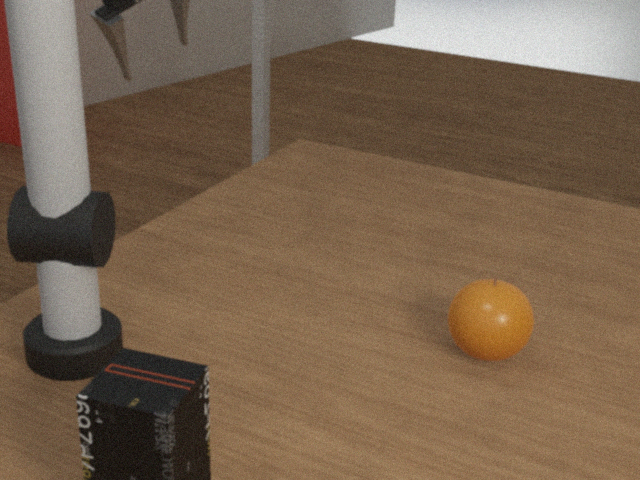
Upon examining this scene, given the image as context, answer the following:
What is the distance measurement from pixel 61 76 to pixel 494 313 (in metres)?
0.443

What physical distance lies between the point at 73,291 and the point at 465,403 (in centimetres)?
37.2

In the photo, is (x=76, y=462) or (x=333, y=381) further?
(x=333, y=381)

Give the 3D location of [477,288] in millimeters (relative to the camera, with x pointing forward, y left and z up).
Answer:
(887, -153, -47)

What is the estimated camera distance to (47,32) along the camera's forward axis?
727 millimetres

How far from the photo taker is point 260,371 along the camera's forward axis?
877 mm

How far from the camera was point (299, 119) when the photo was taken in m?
3.988

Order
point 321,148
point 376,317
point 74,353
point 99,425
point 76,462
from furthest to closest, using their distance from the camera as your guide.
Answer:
point 321,148, point 376,317, point 74,353, point 76,462, point 99,425

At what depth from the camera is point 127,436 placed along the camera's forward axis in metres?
0.631

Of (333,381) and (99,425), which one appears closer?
(99,425)

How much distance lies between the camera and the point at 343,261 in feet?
3.604

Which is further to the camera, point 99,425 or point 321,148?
point 321,148

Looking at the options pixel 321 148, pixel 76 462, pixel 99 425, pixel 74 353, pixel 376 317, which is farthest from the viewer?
pixel 321 148

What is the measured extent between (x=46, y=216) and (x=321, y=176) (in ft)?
2.001

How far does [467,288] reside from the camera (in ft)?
2.939

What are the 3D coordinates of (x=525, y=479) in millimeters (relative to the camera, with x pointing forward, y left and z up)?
(746, -168, -195)

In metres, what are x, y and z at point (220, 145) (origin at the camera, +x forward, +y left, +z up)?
(3.645, 0.396, 0.376)

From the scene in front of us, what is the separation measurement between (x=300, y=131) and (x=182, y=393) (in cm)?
325.2

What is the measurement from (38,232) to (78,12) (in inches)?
131.31

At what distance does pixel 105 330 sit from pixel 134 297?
134 mm

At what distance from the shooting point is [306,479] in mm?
737

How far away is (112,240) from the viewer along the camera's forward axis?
856mm

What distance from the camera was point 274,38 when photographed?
4.933m
